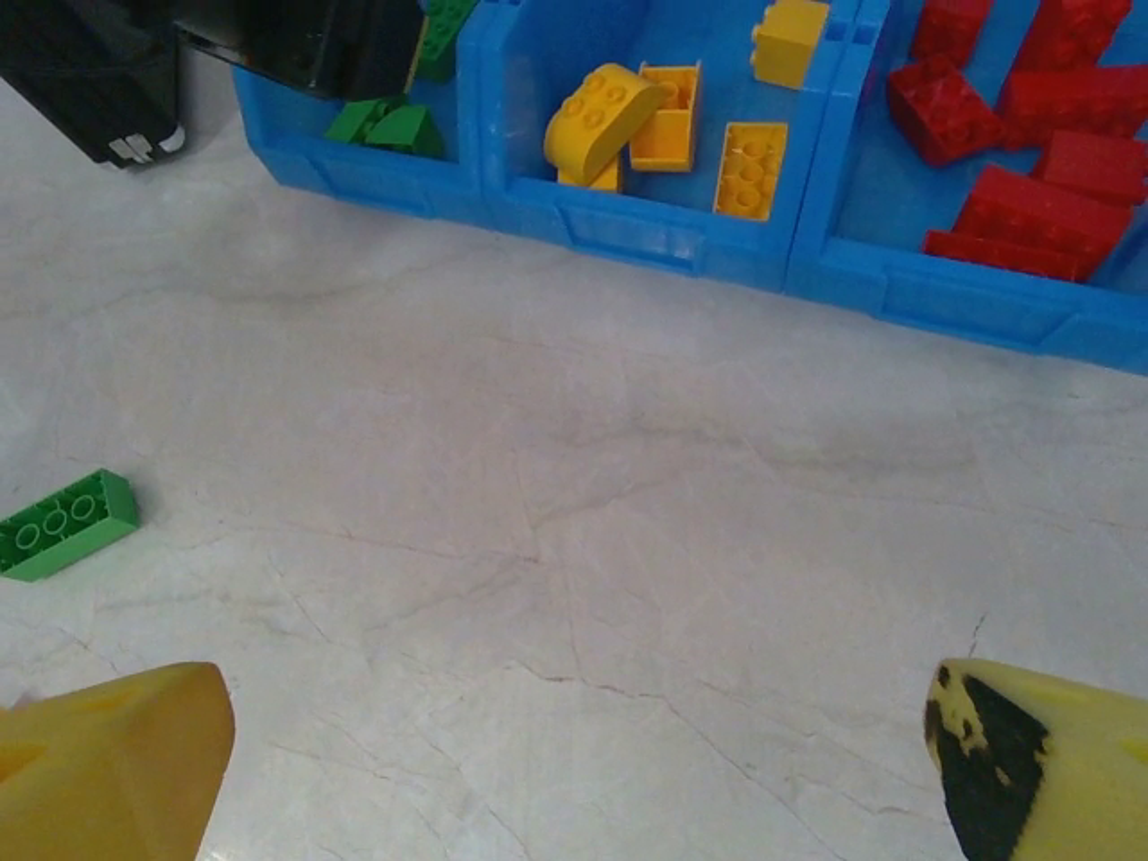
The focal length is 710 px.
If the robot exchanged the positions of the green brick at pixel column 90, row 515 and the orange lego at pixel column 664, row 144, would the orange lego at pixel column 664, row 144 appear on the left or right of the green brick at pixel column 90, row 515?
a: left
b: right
a
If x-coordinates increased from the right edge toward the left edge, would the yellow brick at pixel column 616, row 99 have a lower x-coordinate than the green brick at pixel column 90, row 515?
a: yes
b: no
a
